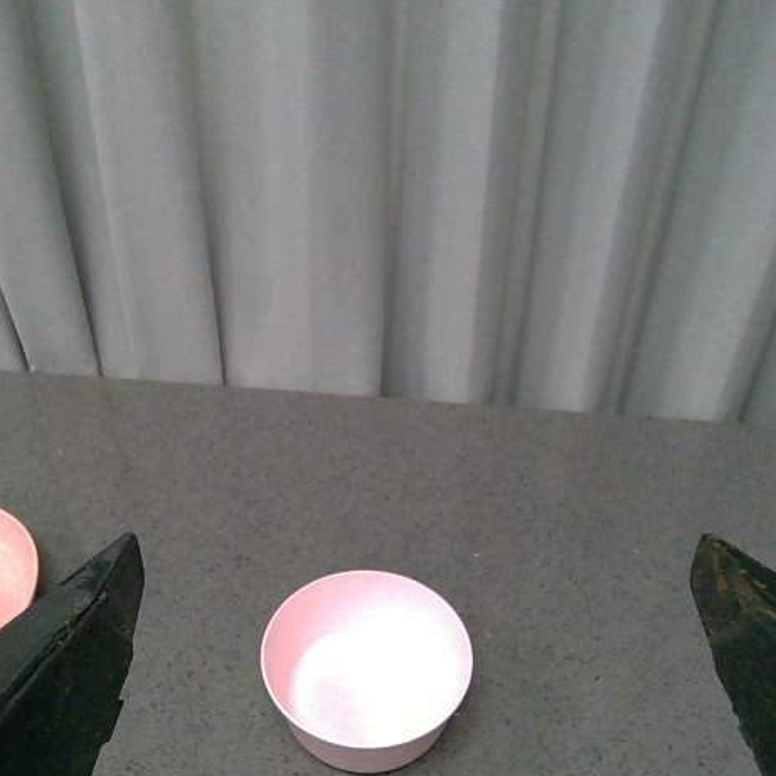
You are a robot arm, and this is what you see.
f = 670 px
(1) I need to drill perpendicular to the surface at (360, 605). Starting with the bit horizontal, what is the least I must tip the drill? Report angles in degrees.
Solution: ~25 deg
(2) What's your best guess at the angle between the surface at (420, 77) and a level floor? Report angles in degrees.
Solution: ~87 deg
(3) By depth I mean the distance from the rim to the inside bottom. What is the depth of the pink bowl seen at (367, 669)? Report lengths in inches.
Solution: ~1.5 inches
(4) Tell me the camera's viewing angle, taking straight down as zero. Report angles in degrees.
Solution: ~60 deg
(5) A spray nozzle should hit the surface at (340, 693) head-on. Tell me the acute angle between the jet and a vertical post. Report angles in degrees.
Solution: ~2 deg
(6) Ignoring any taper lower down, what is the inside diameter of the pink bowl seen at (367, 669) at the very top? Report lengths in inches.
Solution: ~4.6 inches
